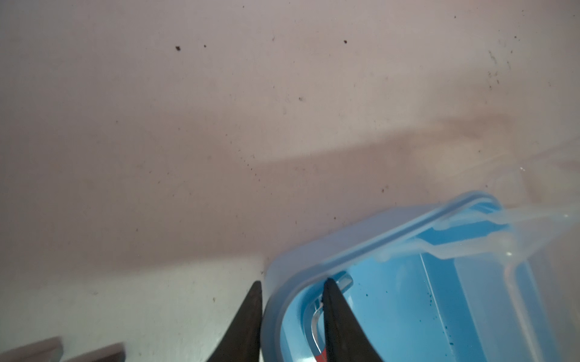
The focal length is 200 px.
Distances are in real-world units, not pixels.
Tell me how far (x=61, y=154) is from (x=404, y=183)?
0.263 metres

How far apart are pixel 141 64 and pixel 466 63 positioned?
331 mm

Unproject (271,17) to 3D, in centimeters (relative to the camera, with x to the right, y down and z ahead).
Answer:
(-1.8, -13.6, 18.3)

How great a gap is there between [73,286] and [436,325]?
27.4 centimetres

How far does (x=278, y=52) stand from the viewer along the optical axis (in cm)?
18.0

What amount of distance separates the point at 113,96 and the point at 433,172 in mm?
277

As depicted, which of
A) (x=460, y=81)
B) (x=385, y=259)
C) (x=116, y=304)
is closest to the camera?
(x=116, y=304)

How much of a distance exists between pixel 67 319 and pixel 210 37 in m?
0.205

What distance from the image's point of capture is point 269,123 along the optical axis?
0.550 feet

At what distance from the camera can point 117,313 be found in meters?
0.128

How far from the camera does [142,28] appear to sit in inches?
6.11

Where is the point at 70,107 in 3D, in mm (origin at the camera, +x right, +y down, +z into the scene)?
(-149, -44, 137)

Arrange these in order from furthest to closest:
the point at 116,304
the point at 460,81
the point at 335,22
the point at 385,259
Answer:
the point at 460,81 → the point at 335,22 → the point at 385,259 → the point at 116,304

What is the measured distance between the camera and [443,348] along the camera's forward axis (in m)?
0.176

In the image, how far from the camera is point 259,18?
0.591 feet

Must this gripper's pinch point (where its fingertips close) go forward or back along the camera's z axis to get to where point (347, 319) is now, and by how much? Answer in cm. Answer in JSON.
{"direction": "back", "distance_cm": 2.5}

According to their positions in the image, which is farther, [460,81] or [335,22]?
[460,81]

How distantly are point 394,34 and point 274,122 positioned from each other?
0.166 metres

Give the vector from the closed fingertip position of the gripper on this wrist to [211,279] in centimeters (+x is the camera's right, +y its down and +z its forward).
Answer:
(-5.6, 1.6, 4.8)

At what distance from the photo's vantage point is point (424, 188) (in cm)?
19.5

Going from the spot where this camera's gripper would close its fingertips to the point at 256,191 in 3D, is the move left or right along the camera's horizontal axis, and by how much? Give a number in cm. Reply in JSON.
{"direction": "left", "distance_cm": 2.7}

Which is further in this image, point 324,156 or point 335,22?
point 335,22

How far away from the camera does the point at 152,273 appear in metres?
0.135

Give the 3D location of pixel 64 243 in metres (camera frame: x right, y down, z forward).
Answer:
(-0.141, 0.038, 0.126)

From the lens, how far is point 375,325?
6.48 inches

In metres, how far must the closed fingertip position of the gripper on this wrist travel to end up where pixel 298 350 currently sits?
0.083
